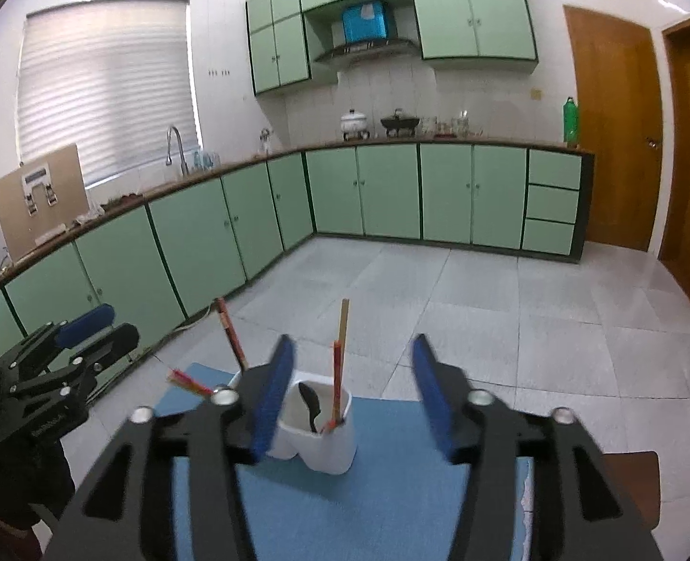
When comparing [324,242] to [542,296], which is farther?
[324,242]

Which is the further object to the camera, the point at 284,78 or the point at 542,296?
the point at 284,78

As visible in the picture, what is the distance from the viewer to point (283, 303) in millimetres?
1675

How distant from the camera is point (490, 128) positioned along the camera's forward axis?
1.883m

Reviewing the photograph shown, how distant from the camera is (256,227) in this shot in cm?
187.6

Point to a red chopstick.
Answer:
(336, 379)

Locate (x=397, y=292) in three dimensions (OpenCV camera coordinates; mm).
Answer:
(291, 69, 1630)

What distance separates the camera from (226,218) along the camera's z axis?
1633 mm

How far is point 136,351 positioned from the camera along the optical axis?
4.038 feet

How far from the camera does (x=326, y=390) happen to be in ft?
1.046

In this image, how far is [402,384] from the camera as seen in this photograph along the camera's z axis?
1062 millimetres

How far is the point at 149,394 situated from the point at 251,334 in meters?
0.628

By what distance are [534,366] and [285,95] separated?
3.019 m

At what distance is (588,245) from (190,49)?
3549 millimetres

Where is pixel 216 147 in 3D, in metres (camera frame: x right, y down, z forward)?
(-1.045, -1.054, 2.031)

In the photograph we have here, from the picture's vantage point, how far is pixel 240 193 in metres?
1.692

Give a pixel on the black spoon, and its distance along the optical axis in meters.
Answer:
(312, 405), 0.304 meters

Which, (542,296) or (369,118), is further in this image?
(369,118)

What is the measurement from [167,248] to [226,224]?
41.0 centimetres
